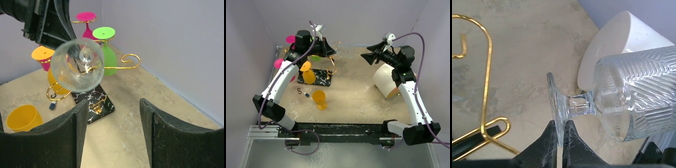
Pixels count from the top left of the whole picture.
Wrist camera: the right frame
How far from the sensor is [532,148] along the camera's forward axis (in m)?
0.089

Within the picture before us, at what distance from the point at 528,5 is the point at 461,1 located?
19.7 cm

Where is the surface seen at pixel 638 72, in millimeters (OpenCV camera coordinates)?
(49, -8, 127)

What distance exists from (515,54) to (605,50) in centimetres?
25.1

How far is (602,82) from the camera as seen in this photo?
5.40 inches

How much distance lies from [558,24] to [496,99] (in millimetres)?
347

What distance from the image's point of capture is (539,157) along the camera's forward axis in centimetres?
7.8

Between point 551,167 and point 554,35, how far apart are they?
61.8cm

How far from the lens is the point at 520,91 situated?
20.64 inches

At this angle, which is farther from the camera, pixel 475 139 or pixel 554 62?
pixel 554 62

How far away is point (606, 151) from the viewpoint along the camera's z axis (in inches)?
22.90

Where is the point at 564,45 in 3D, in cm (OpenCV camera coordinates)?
(0.2, -12.8, 66.1)

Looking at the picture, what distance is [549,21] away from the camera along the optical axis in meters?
0.669

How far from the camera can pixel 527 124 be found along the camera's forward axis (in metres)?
0.499

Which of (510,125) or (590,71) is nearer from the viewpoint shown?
(510,125)

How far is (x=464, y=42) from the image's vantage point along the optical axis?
0.489m

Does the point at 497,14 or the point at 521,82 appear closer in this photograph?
the point at 521,82
